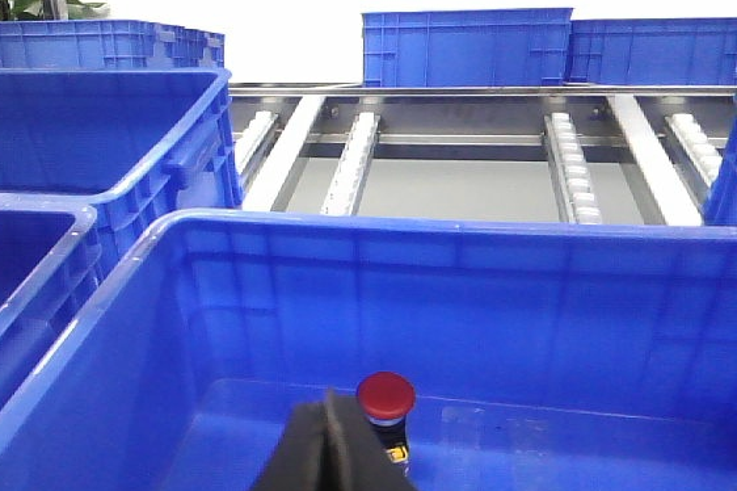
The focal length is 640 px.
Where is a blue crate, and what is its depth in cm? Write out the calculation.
Location: (479, 47)
Endpoints: (365, 50), (567, 46)
Span in the image = √((567 − 365)² + (50 − 46)²) = 202 px
True span ≈ 40.1 cm
Distance = focal length × true span ÷ span in the image = 640 × 40.1 ÷ 202 = 127.0 cm
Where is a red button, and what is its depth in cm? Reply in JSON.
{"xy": [386, 393], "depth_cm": 41.9}
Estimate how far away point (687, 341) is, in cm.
43.3
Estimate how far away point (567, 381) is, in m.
0.472
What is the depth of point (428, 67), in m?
1.345
